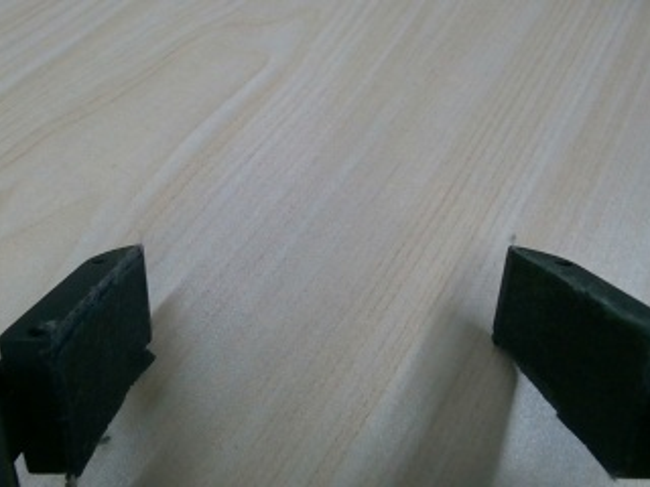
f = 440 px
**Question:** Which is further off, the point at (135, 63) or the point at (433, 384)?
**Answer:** The point at (135, 63) is farther.

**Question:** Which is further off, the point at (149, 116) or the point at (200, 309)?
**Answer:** The point at (149, 116) is farther.

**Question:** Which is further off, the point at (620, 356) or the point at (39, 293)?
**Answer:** The point at (39, 293) is farther.

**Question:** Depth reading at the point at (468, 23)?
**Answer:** I'd say 16.2 cm.

